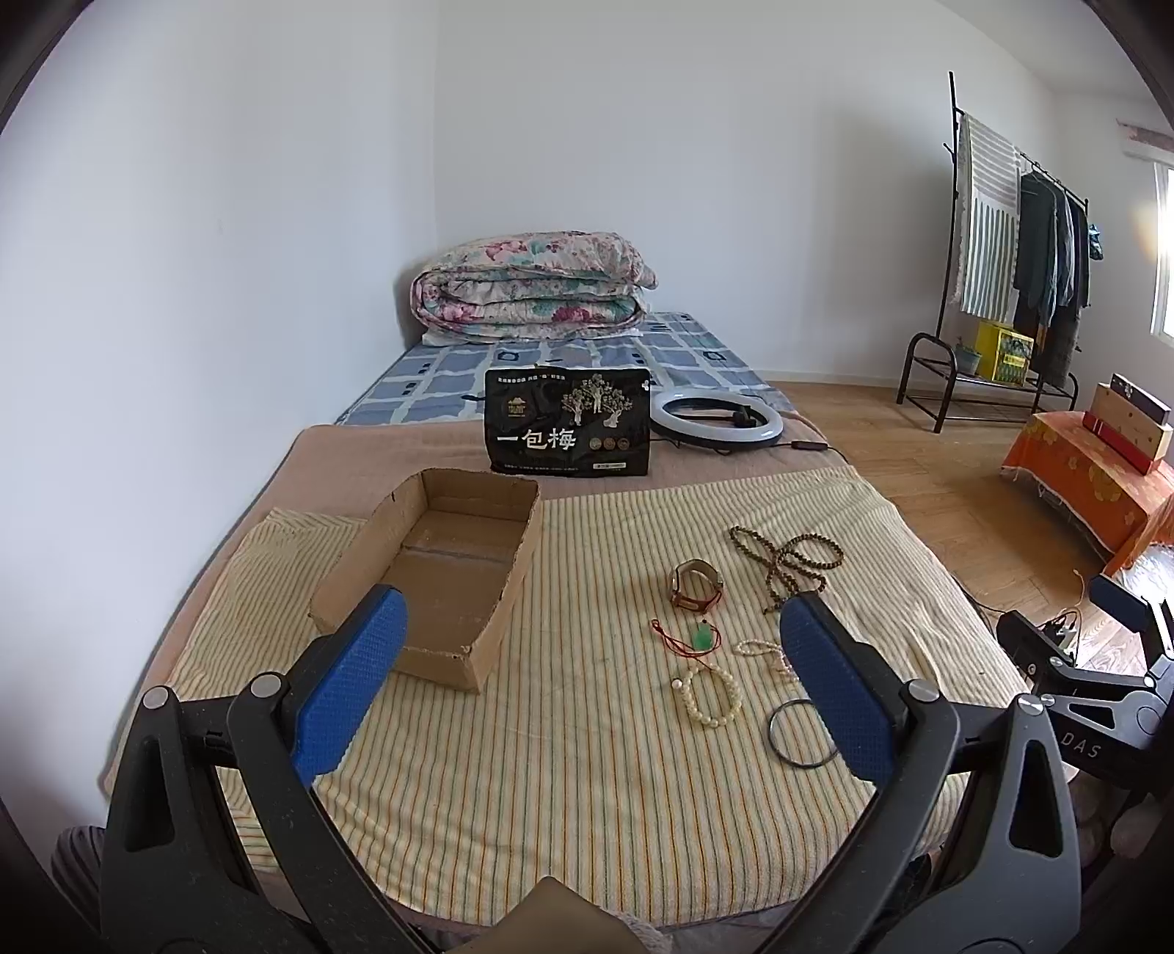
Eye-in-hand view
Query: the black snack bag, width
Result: 6.1 inches
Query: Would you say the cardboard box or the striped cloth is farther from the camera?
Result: The cardboard box
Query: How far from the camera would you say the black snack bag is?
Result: 25.0 inches
